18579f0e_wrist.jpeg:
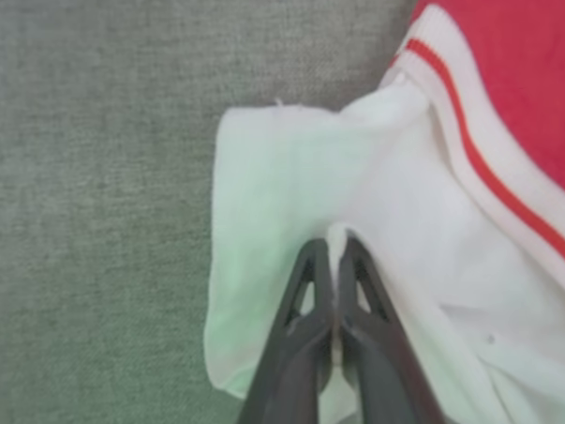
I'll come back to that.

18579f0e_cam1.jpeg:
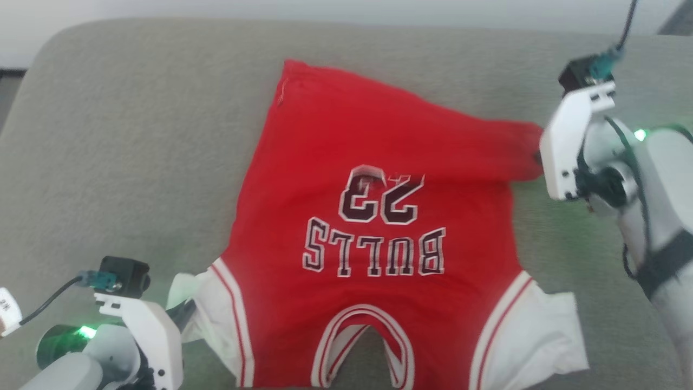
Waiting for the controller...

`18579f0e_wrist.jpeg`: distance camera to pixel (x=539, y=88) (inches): 4
